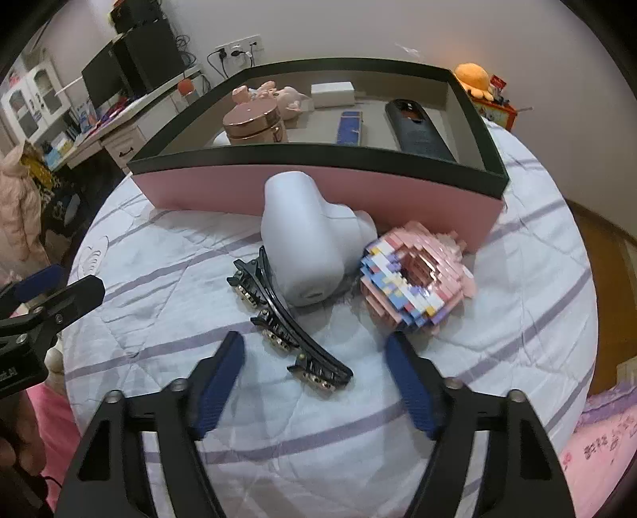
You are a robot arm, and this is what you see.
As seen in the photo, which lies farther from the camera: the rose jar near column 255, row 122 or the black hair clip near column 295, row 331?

Farther: the rose jar

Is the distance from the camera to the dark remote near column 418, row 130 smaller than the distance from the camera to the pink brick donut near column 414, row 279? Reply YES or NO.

NO

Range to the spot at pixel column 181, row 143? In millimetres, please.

The spot at pixel column 181, row 143 sits about 210 millimetres away.

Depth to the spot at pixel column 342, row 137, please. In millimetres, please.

Maybe 176 millimetres.

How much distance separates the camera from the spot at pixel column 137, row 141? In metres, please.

Looks like 0.712 metres.

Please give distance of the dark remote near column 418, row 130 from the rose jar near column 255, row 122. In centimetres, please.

About 13.8 centimetres, straight-line.

